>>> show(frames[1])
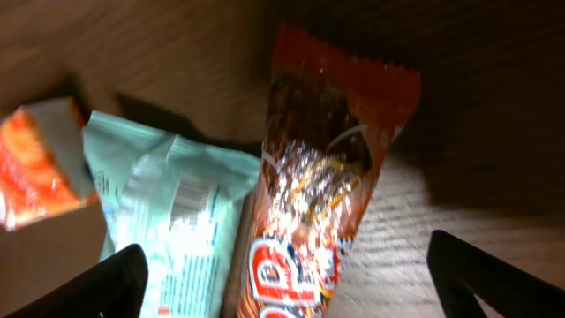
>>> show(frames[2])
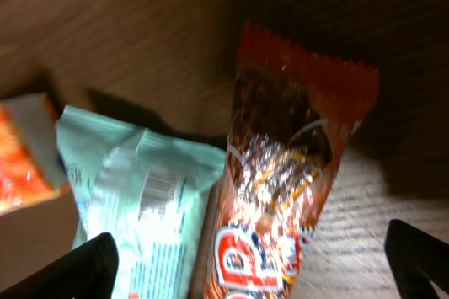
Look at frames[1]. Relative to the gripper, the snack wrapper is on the left.
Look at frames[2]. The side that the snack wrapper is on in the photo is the left.
